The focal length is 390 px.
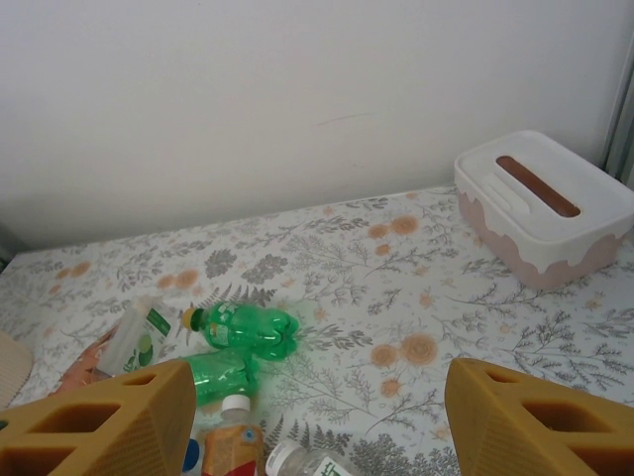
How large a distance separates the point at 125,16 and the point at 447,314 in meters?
0.576

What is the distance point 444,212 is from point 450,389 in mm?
517

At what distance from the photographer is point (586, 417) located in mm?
67

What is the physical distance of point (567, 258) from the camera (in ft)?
1.327

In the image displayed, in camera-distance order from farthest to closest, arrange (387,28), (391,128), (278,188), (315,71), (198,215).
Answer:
(198,215) > (278,188) > (391,128) > (315,71) > (387,28)

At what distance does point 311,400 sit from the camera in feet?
1.441

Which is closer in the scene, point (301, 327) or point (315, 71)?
point (301, 327)

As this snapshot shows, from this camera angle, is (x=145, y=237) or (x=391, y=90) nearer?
(x=391, y=90)

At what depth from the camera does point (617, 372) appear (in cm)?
37.2

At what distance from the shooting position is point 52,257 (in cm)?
80.6

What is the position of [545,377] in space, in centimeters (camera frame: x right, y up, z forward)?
(22.7, -14.0, 38.7)

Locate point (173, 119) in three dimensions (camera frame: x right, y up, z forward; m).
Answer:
(-0.235, 0.192, 0.634)

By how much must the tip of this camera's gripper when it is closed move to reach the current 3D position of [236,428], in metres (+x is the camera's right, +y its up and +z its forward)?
(-0.082, -0.157, 0.293)

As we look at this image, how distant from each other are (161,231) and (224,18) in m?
0.407

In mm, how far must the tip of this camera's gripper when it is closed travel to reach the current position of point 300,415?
375

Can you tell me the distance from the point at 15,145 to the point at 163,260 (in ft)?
1.140

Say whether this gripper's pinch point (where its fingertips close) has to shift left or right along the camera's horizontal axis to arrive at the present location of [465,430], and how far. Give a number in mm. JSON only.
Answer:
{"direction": "right", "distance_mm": 31}

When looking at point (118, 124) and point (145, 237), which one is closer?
point (118, 124)

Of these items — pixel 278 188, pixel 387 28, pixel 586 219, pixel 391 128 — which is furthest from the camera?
pixel 278 188

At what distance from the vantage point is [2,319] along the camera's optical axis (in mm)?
707

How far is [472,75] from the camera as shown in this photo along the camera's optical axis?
0.543m

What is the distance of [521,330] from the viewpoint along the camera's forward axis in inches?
16.75

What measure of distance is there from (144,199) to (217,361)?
45.3 centimetres

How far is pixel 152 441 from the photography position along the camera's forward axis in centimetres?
7.2

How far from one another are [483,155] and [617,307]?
23.3cm

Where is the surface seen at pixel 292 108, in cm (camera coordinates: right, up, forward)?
(-3.9, 19.8, 60.2)

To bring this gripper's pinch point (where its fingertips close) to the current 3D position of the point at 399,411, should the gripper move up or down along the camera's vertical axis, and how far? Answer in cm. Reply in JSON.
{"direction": "down", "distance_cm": 14.7}
